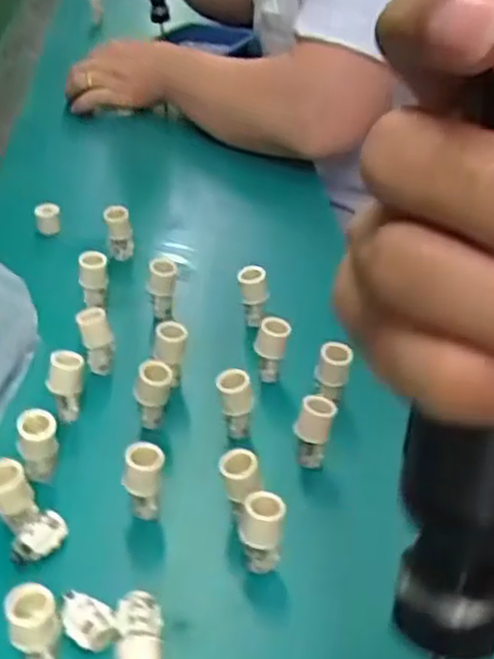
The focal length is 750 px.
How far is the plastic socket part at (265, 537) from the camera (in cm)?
36.2
